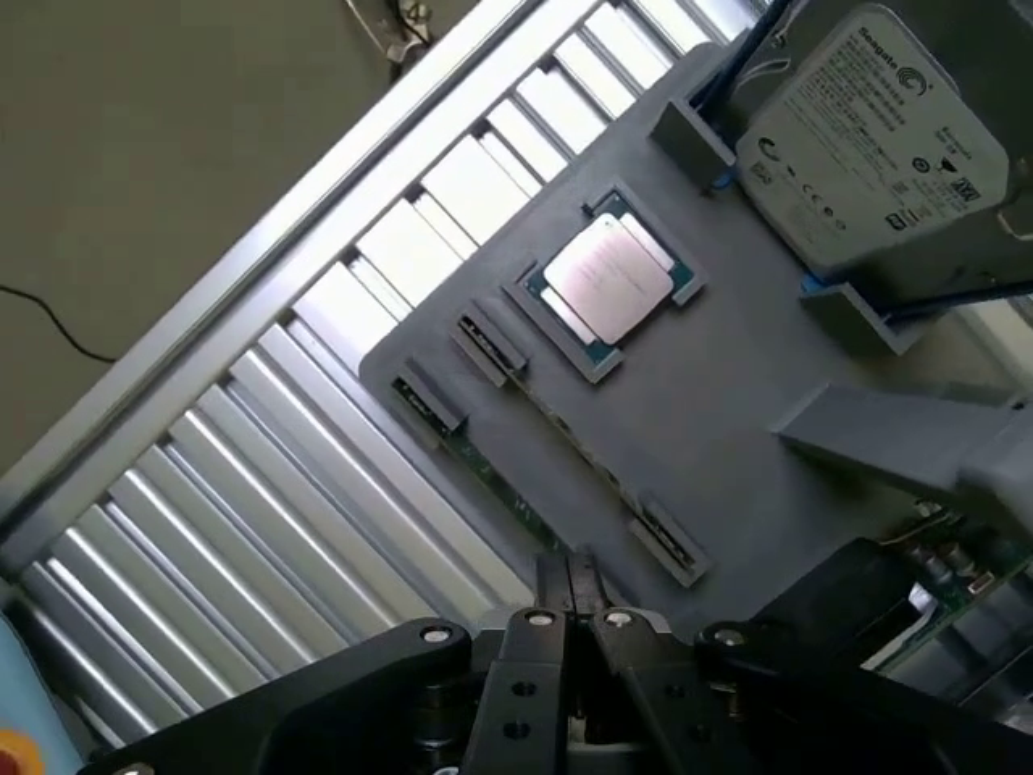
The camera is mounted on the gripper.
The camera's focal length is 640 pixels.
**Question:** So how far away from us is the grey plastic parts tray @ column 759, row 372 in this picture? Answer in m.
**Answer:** 0.270m.

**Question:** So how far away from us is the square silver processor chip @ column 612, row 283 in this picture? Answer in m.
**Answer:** 0.256m.

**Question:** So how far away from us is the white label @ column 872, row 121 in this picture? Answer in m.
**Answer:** 0.172m.

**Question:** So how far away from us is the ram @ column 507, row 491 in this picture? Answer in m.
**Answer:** 0.265m.

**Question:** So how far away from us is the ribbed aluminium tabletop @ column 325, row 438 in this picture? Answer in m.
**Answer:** 0.287m.

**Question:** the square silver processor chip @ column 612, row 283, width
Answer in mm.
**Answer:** 43mm.

